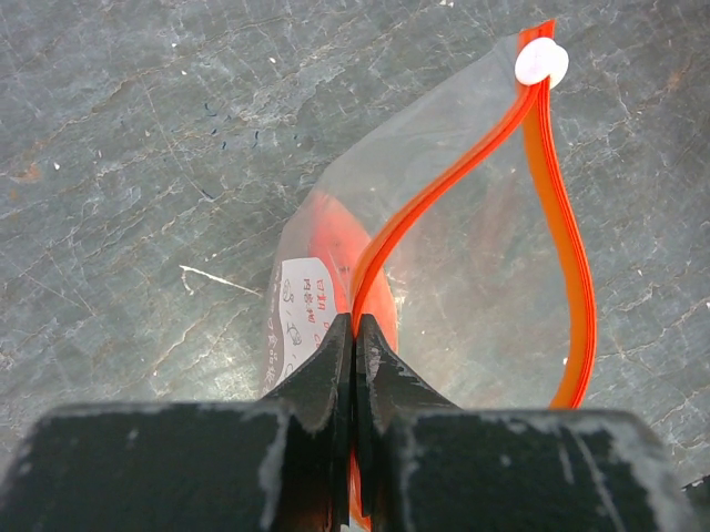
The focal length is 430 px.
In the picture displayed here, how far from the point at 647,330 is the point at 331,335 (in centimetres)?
39.4

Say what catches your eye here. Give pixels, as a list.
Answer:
- orange zipper strip (566, 255)

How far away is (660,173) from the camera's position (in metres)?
0.41

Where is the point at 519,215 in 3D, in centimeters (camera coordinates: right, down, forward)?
(14.1, -4.4, 38.5)

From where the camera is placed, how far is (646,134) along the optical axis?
0.41 meters

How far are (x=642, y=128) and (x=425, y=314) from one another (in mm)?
276

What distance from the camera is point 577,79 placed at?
0.40 meters

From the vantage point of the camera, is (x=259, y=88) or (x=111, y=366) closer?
(x=111, y=366)

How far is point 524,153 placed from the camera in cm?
38.7

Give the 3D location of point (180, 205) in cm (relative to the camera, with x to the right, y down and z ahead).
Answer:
(-14.5, -4.8, 34.5)

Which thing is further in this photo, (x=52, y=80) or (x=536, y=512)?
(x=52, y=80)

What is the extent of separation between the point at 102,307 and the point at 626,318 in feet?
1.48

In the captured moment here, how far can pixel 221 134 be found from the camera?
351 millimetres

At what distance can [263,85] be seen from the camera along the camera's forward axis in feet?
1.17

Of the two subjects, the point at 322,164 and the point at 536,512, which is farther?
the point at 322,164

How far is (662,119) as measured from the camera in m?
0.41

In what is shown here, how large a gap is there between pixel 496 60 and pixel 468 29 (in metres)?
0.04

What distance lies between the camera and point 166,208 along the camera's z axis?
34.4cm
